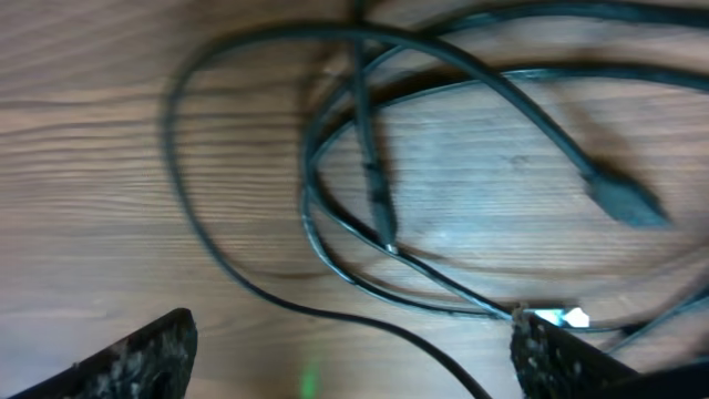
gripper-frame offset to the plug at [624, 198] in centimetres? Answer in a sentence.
For the jaws to reach the plug at [624, 198], they need to travel 9.9 cm right, 1.5 cm up and 4.7 cm forward.

